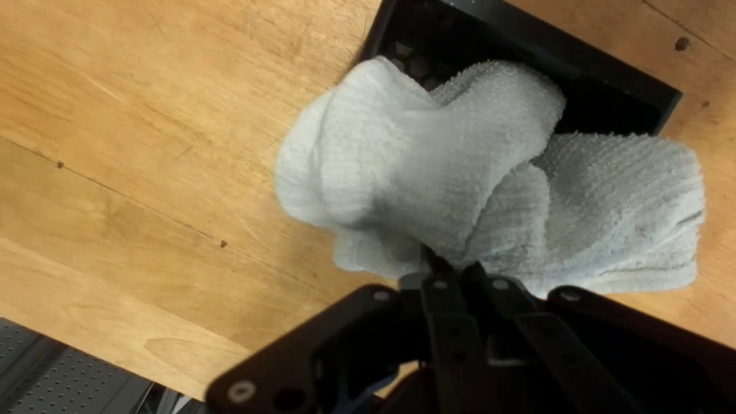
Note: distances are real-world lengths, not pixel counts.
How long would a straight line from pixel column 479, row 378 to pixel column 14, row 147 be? roughly 38.1 cm
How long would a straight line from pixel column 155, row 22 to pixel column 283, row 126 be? roughly 11.1 cm
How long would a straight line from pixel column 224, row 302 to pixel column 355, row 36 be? roughly 23.6 cm
